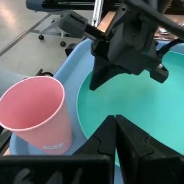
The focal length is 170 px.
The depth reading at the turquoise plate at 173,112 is 274 mm.
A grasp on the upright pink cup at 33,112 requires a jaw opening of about 98 mm.
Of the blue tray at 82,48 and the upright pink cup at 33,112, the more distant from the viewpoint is the blue tray.
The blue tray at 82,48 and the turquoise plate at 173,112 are 260 mm apart.
